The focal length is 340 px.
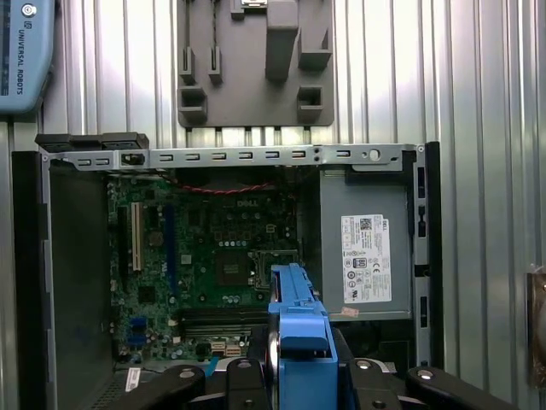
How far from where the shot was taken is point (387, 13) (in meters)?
0.456

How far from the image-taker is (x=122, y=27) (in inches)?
17.67

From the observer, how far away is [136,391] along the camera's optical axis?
3.70 inches

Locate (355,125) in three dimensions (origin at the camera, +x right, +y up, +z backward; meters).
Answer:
(0.111, 0.114, -0.456)

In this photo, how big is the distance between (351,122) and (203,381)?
0.413 meters

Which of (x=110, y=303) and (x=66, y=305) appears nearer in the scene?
(x=66, y=305)

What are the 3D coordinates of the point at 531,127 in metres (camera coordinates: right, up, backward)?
(0.356, 0.113, -0.460)

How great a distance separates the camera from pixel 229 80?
446 mm

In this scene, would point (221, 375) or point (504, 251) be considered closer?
point (221, 375)

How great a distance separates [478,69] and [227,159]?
1.301 ft

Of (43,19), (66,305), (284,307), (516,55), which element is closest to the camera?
(284,307)

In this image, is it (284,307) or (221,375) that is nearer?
(221,375)

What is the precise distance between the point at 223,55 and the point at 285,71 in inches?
3.52

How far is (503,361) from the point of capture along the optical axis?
0.462m

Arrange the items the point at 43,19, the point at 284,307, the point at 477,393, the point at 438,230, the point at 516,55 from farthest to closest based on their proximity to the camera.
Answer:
1. the point at 516,55
2. the point at 43,19
3. the point at 438,230
4. the point at 284,307
5. the point at 477,393

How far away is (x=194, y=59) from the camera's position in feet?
1.451

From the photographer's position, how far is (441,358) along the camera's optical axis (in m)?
0.288

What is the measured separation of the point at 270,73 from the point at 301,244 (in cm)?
22.4

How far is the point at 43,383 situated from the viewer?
0.281m

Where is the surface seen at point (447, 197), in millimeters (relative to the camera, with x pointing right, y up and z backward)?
(238, 16, -458)

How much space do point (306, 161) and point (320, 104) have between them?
6.39 inches

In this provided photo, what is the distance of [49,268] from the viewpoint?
0.284 m

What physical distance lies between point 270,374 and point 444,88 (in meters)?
0.470
